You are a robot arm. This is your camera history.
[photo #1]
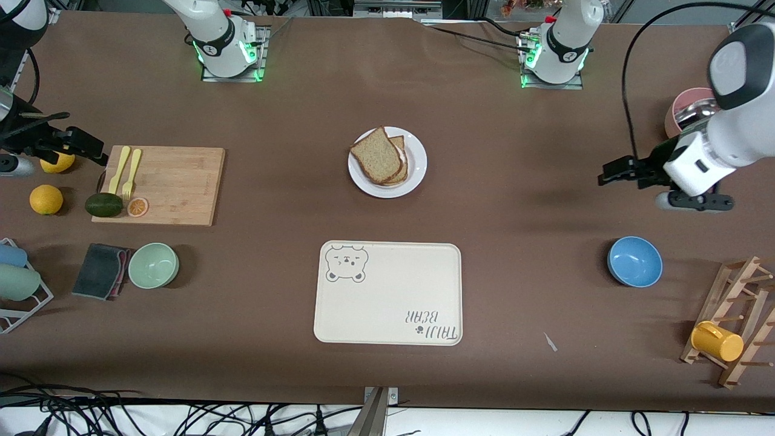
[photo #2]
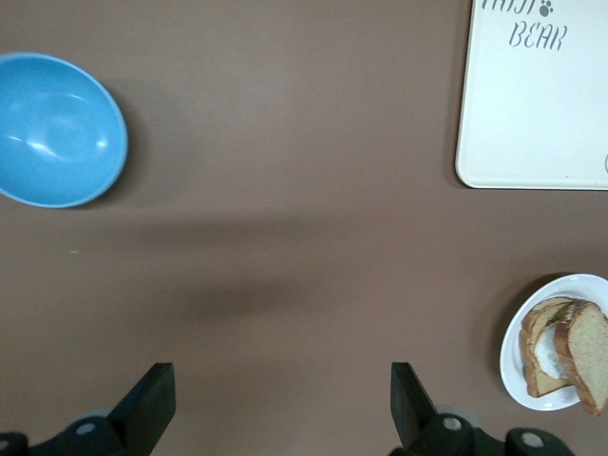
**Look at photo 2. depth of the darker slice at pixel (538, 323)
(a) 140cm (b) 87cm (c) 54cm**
(c) 54cm

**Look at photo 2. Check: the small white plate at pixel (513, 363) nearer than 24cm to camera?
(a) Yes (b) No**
(b) No

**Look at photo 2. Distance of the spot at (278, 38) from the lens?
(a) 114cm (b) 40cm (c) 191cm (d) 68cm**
(b) 40cm

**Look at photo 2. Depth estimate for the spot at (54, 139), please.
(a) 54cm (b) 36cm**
(b) 36cm

